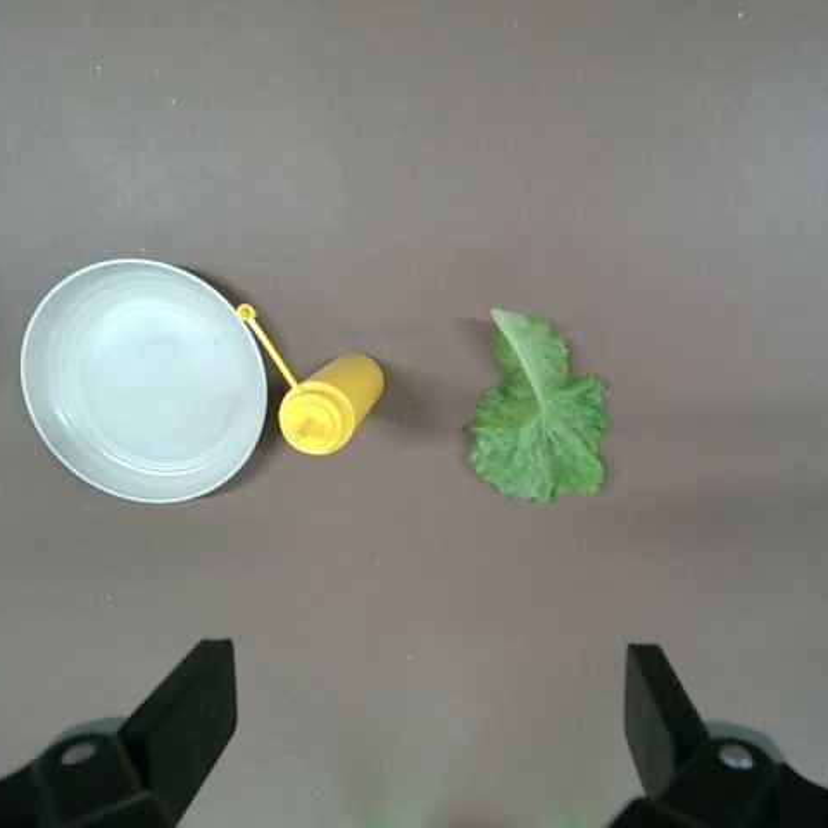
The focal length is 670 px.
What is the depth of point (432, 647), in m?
0.60
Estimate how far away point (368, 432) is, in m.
0.56
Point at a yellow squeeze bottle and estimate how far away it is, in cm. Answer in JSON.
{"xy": [330, 406], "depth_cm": 40.8}
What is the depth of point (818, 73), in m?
0.50
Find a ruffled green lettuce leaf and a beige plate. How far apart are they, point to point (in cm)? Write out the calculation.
Ruffled green lettuce leaf: pixel (540, 423), depth ~ 53.8 cm
Beige plate: pixel (142, 380), depth ~ 55.0 cm
Offset across the image ~ 33.0 cm
Depth offset = 55.0 - 53.8 = 1.2 cm
Total distance = sqrt(offset across the image**2 + depth offset**2) = sqrt(33.0**2 + 1.2**2) = 33.0 cm
